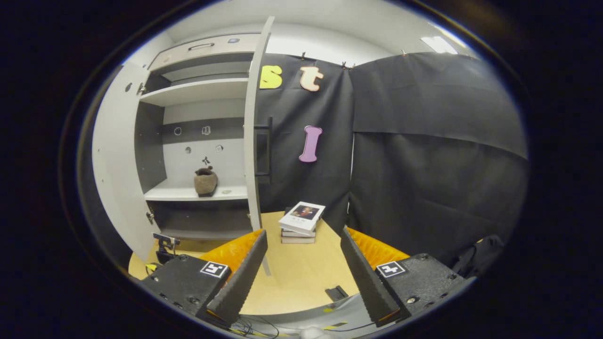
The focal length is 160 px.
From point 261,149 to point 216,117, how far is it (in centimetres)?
44.1

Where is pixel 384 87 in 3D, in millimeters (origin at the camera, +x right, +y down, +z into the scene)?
(583, -682, 770)

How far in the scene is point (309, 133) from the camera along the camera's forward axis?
1069 millimetres

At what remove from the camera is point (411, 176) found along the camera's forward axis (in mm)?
738

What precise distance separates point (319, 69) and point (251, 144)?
1180 mm

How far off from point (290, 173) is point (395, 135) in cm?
79.9

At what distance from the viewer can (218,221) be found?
23.40 inches

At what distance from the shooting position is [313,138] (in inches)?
42.81

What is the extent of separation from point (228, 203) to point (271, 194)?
0.38 m

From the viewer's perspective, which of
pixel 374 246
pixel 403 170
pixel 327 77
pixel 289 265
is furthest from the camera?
pixel 327 77

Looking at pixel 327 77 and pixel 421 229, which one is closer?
pixel 421 229

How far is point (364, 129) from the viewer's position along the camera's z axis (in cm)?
104.2

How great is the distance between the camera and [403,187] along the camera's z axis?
2.611 ft

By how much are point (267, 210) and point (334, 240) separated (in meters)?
0.59

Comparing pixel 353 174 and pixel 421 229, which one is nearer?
pixel 421 229

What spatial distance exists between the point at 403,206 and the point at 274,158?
38.15 inches

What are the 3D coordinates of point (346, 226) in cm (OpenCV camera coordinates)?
(45.9, 60.5, 137.0)

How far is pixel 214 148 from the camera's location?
65.2 centimetres

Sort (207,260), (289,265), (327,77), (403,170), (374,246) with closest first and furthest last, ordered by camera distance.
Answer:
(207,260) → (374,246) → (289,265) → (403,170) → (327,77)

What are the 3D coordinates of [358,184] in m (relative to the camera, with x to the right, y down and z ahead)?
(0.480, 0.107, 1.194)

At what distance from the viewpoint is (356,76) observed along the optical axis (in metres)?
0.96

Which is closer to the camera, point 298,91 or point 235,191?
point 235,191

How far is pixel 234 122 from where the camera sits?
2.138ft
